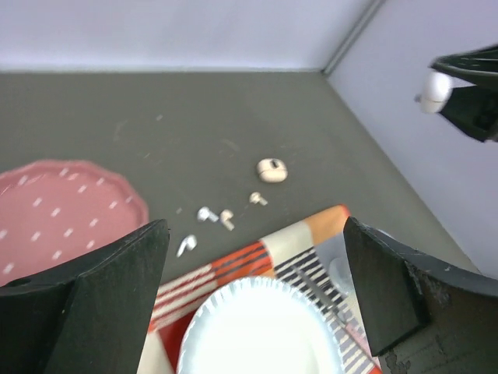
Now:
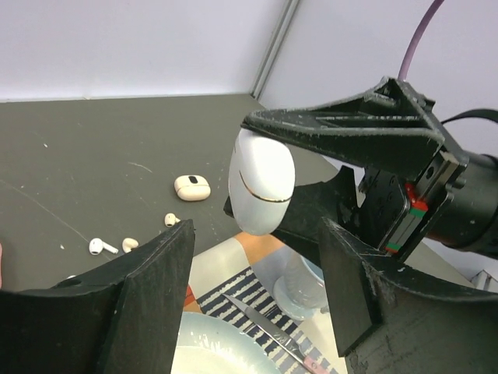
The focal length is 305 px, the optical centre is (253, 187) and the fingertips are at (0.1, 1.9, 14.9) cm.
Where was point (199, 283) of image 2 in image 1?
[276, 254]
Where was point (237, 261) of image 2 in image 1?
[304, 241]
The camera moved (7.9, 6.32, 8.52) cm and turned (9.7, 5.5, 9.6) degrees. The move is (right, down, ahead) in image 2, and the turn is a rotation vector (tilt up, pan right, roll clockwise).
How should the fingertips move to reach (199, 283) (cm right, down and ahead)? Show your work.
In image 1: (276, 254)
Lens distortion: small
With the camera's turn undone = (276, 254) rotated by (-9.7, -5.5, -9.6) degrees = (263, 307)
Parallax in x = 263 - 199 = 64 px
Pixels from centre = 263 - 253 = 10 px
Depth = (focal length * move right - pixels from centre * move ahead) / parallax = (305 * 7.9 - 10 * 8.52) / 64 = (2409.5 - 85.2) / 64 = 2324.3 / 64 = 36.3 cm
Right of the camera = (x - centre x) * depth / focal length = (199 - 253) * 36.3 / 305 = -6.4 cm
Down from the camera = (y - centre y) * depth / focal length = (283 - 187) * 36.3 / 305 = 11.4 cm
Offset = (right, down, depth) - fingertips = (-6.4, 11.4, 36.3) - (0.1, 1.9, 14.9) = (-6.5, 9.5, 21.4) cm
Between the fingers? no
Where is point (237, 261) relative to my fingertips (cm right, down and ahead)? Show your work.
In image 1: (304, 241)
Lens distortion: small
With the camera's turn undone = (304, 241) rotated by (-9.7, -5.5, -9.6) degrees = (289, 288)
Parallax in x = 289 - 237 = 52 px
Pixels from centre = 289 - 253 = 36 px
Depth = (focal length * move right - pixels from centre * move ahead) / parallax = (305 * 7.9 - 36 * 8.52) / 52 = (2409.5 - 306.72) / 52 = 2102.78 / 52 = 40.4 cm
Right of the camera = (x - centre x) * depth / focal length = (237 - 253) * 40.4 / 305 = -2.1 cm
Down from the camera = (y - centre y) * depth / focal length = (261 - 187) * 40.4 / 305 = 9.8 cm
Offset = (right, down, depth) - fingertips = (-2.1, 9.8, 40.4) - (0.1, 1.9, 14.9) = (-2.2, 7.9, 25.5) cm
Between the fingers? no
